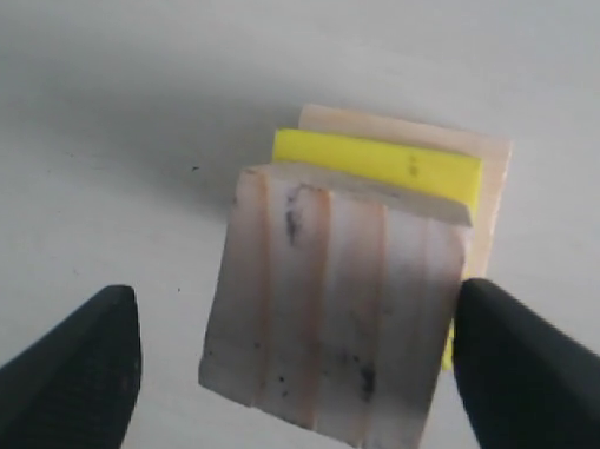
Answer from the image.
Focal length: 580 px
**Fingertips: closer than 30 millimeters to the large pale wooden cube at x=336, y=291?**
yes

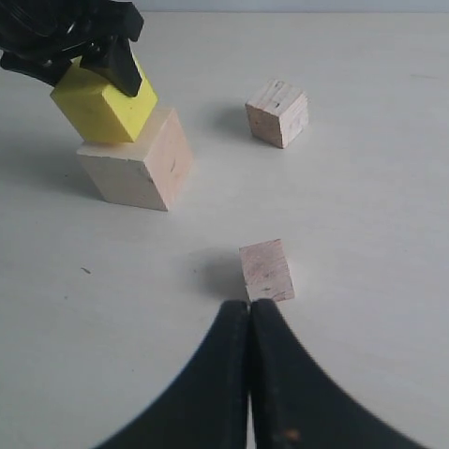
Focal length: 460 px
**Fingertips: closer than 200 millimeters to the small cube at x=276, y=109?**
no

